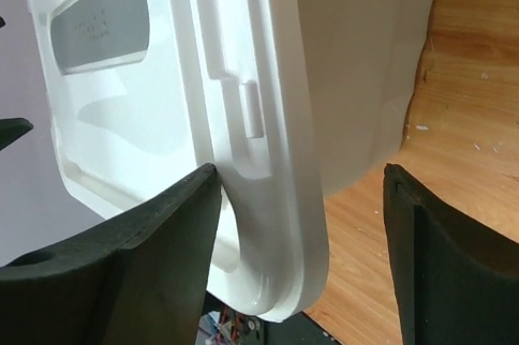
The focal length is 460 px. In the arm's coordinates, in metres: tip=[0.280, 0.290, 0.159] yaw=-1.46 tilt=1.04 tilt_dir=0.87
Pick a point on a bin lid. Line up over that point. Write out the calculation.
Bin lid: at (154, 116)
Spot straight below the gripper: (301, 176)
Offset right in the image ≈ -0.081 m
Offset up in the image ≈ 0.009 m
Image right, in the arm's axes = (cos(yaw), sin(yaw)) = (cos(-1.46), sin(-1.46)) = (0.111, -0.994)
Image up, in the arm's axes = (-sin(yaw), cos(yaw)) = (0.994, 0.111)
Move = offset right * image right + offset up * image up = -0.081 * (0.111, -0.994) + 0.009 * (0.994, 0.111) = (0.000, 0.082) m
Goal = tip + move = (0.280, 0.290) + (0.000, 0.082) = (0.280, 0.372) m
Distance to move = sqrt(0.000^2 + 0.082^2) = 0.082 m
Lined up to begin with (within 0.02 m)? 0.082 >= 0.02, so no
